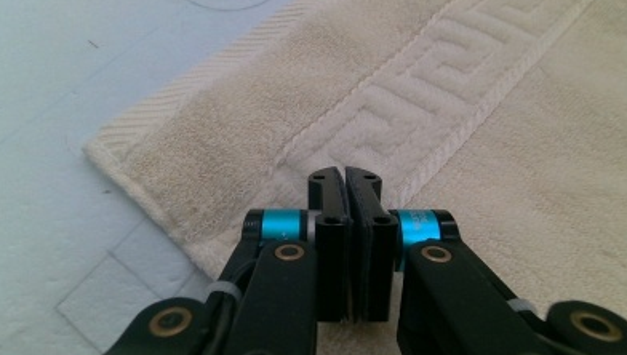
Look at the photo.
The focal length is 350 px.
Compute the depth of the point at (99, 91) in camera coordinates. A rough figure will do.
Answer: 13 cm or so.
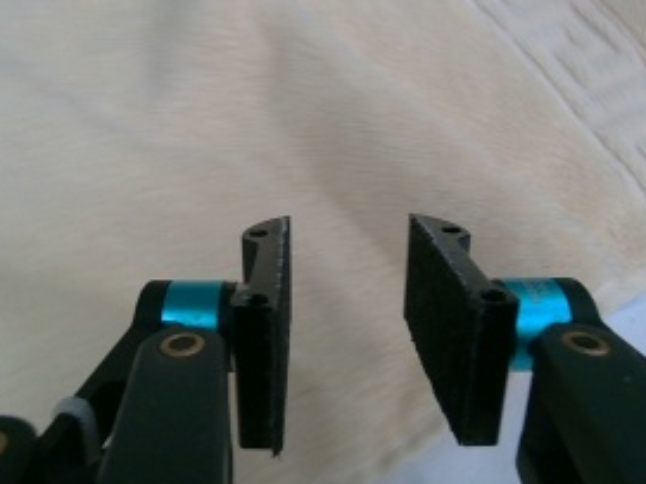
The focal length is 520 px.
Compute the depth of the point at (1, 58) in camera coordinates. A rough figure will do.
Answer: 19 cm or so.
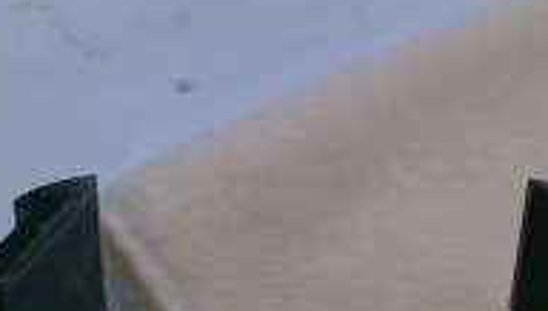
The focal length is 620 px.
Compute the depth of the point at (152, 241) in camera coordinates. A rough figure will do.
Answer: 17 cm or so.
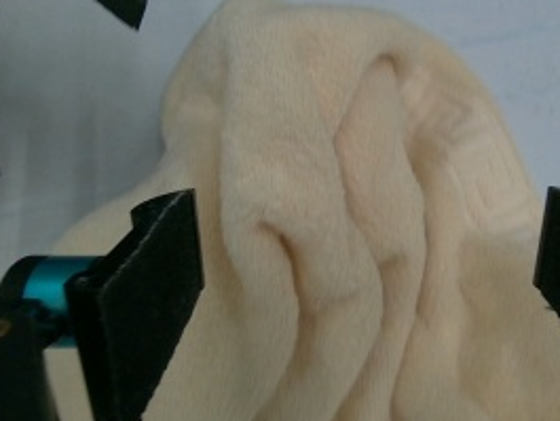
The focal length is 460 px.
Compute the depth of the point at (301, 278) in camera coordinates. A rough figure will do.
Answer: 15 cm or so.
